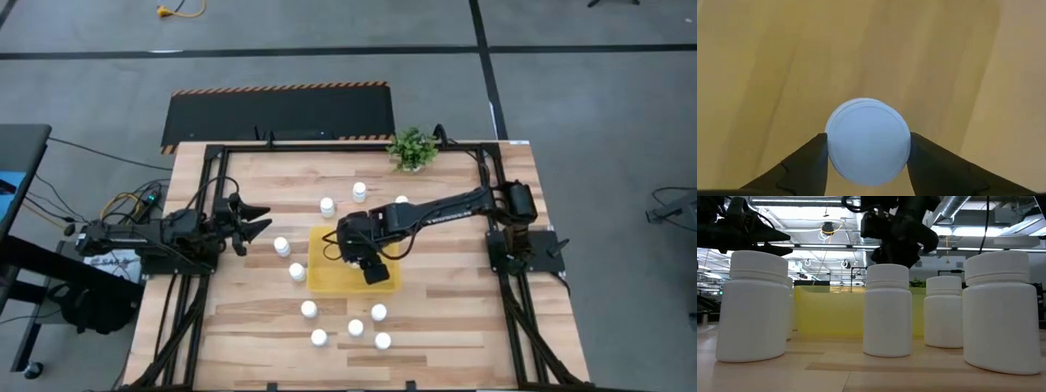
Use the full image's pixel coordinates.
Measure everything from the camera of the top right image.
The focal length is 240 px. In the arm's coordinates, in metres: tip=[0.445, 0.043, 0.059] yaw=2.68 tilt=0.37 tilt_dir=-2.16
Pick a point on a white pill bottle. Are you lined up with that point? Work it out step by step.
White pill bottle: at (867, 141)
Spot straight below the gripper: (868, 142)
Error right in the image ≈ -0.002 m
Error up in the image ≈ 0.001 m
Image right, in the arm's axes = (cos(yaw), sin(yaw)) = (cos(2.68), sin(2.68)) = (-0.895, 0.445)
Image up, in the arm's axes = (-sin(yaw), cos(yaw)) = (-0.445, -0.895)
Move = error right × image right + error up × image up = -0.002 × (-0.895, 0.445) + 0.001 × (-0.445, -0.895) = (0.001, -0.002) m
Target = tip + move = (0.445, 0.043) + (0.001, -0.002) = (0.446, 0.041) m
Distance to move = √(0.001² + (-0.002)²) = 0.002 m
Lined up (within 0.02 m)? 0.002 < 0.02, so yes
